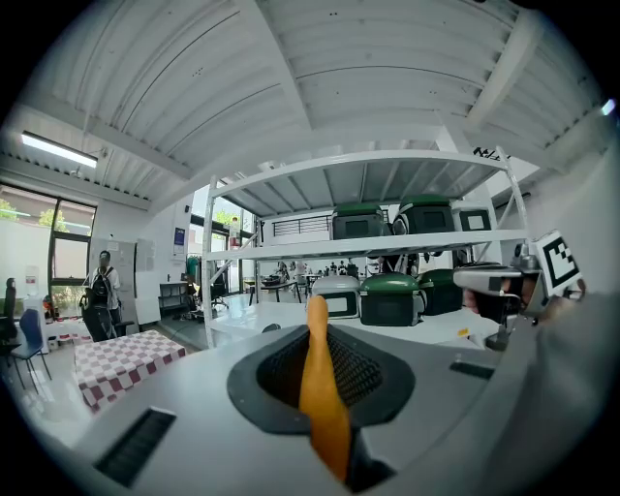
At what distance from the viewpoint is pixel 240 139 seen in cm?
140.5

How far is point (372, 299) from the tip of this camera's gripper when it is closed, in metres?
0.660

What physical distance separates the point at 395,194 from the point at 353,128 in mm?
839

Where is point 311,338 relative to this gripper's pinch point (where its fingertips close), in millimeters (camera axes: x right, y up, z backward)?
(-9, -7, 19)

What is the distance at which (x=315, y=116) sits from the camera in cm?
119.9

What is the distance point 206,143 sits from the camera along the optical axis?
4.411 feet

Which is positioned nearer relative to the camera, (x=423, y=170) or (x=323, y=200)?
(x=423, y=170)

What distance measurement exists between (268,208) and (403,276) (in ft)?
3.602

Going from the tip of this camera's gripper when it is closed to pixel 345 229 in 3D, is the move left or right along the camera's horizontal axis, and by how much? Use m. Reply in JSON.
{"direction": "right", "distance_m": 0.169}

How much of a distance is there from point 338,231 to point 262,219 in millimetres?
878

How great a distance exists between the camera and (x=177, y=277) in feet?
9.182

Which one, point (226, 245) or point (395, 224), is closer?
point (395, 224)

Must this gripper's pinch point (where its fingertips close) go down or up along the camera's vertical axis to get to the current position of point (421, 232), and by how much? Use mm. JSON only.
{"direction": "up", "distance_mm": 144}

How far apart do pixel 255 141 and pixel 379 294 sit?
2017mm

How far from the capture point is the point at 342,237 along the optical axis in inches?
30.28

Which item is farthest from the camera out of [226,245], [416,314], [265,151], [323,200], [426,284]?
[226,245]

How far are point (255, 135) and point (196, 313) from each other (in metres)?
3.354

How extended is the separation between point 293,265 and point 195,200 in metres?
3.657

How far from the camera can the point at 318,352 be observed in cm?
8.9

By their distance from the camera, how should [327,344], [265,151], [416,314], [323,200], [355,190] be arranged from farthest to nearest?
1. [265,151]
2. [323,200]
3. [355,190]
4. [416,314]
5. [327,344]

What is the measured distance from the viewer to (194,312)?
2.457 metres

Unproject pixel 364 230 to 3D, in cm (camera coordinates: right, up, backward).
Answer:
(27.4, 10.9, -73.6)

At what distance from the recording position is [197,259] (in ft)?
10.679

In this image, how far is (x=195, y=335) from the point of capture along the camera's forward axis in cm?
174.0

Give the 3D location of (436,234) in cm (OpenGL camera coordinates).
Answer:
(50.7, 6.5, -49.1)

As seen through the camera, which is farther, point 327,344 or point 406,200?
point 406,200

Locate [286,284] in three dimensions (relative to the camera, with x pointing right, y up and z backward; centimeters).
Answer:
(-50.5, -65.1, -276.3)
